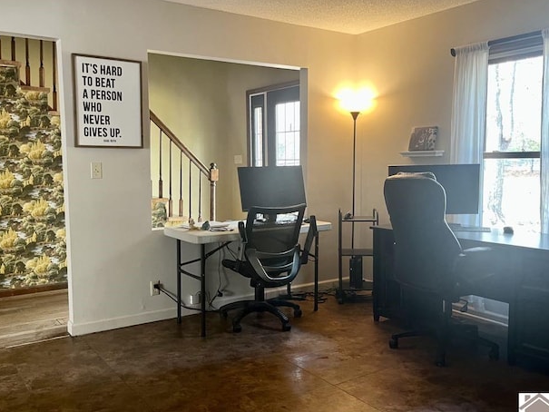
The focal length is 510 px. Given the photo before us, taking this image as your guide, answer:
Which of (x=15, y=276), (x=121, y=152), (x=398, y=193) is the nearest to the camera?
(x=398, y=193)

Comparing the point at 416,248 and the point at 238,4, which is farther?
the point at 238,4

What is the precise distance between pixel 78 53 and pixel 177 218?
203 centimetres

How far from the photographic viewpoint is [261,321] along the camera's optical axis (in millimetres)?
4003

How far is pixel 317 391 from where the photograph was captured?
2767 millimetres

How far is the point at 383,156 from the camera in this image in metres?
4.81

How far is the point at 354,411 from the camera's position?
8.37 ft

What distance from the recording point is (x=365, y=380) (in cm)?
291

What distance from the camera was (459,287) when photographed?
10.4 feet

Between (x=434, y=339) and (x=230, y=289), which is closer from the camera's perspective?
(x=434, y=339)

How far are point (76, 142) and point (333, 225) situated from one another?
250 centimetres

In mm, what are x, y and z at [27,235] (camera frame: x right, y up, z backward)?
(-2375, -284, -4925)

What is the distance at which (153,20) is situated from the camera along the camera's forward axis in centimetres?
382

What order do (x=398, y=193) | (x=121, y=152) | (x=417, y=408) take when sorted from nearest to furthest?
(x=417, y=408), (x=398, y=193), (x=121, y=152)

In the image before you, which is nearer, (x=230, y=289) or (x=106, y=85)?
(x=106, y=85)

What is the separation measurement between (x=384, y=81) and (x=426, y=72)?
0.47 m

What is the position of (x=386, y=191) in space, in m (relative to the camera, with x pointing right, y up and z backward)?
(0.72, 0.09, -3.32)

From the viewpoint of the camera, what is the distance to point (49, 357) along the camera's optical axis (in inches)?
129

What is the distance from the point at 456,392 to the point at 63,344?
8.32 feet

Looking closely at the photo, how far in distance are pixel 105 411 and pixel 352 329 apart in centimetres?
189

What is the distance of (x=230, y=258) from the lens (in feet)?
14.4

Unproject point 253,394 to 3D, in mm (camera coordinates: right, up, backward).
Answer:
(-111, -1005, -2739)

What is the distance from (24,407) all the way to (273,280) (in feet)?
5.75
